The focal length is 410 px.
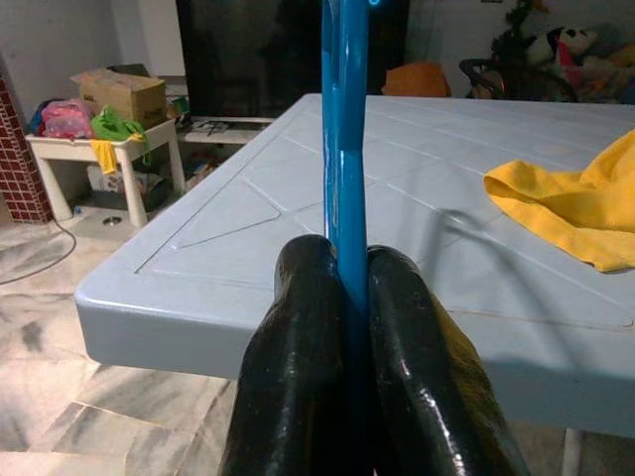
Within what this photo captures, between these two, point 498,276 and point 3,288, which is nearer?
point 498,276

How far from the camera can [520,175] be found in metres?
0.334

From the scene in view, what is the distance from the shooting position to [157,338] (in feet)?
0.678

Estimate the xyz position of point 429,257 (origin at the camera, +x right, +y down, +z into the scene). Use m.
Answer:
(0.073, 0.013, 0.265)

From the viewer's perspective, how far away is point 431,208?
335 mm

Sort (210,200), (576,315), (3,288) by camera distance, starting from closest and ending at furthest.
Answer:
(576,315), (210,200), (3,288)

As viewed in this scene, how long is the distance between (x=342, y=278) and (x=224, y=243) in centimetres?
20.6

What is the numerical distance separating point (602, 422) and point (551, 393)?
0.029m

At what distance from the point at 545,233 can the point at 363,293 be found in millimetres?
271

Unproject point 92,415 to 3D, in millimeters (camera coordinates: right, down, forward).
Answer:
(-569, 449, 1001)

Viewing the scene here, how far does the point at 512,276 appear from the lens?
0.247m

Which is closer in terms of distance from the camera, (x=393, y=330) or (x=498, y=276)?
(x=393, y=330)

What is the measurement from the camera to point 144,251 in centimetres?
25.8

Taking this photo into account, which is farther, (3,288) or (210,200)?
(3,288)

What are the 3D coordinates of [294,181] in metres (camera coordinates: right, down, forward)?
(-0.024, -0.053, 0.386)

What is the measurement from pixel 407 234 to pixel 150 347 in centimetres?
18.5

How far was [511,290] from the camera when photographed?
234 mm

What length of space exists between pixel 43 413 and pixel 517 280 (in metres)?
1.197

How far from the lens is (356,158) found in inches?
3.48

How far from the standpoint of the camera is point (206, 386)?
1.078 meters

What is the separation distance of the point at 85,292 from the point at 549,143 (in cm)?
58.4

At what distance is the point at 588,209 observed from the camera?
0.297m

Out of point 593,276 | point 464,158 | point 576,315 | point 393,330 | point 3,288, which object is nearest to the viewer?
point 393,330
